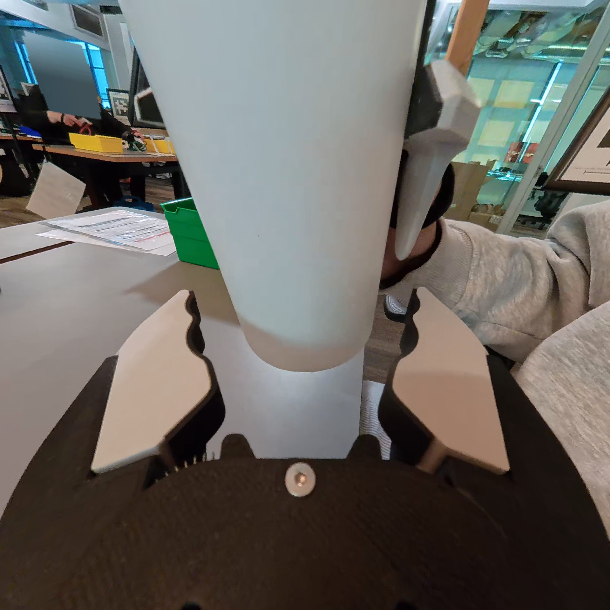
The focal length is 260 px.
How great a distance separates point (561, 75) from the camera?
3.933 metres

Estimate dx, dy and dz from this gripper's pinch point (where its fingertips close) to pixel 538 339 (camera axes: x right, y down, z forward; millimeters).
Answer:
(256, 46, 135)

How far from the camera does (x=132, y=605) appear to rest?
3.7cm

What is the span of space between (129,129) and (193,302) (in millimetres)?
3499

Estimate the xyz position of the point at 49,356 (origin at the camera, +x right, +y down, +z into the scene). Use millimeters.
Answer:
(-261, 53, 261)

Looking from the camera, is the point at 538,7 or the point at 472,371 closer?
the point at 472,371

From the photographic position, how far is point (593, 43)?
245.0 cm

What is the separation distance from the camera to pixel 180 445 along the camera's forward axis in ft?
0.205

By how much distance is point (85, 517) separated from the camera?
0.158 ft

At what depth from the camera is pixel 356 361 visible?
0.303 metres

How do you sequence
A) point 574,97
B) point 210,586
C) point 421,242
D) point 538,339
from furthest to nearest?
point 574,97, point 538,339, point 421,242, point 210,586

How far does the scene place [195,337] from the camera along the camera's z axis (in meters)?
0.098

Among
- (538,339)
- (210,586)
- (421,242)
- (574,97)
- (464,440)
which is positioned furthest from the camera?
(574,97)

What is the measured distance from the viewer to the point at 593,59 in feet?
8.011

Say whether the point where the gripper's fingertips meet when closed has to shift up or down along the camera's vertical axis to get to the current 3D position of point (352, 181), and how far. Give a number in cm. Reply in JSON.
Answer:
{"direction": "up", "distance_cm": 2.4}

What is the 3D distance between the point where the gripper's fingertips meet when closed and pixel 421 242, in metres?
0.094

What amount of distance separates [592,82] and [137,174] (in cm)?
498.4

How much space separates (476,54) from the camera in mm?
4412

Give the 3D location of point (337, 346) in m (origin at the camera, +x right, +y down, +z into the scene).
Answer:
(0.013, 0.017, 0.106)

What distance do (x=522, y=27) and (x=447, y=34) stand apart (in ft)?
3.712

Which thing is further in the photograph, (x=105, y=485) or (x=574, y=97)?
(x=574, y=97)

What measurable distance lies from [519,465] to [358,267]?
0.064 meters

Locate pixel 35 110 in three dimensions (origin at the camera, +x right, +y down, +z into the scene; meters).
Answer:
(-2.347, -1.697, 2.228)

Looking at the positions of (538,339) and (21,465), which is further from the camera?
(538,339)

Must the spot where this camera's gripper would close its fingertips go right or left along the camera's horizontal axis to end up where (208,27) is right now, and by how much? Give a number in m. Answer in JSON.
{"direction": "left", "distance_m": 0.016}

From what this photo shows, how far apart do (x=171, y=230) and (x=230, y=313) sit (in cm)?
21.2

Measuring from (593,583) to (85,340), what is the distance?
381 mm
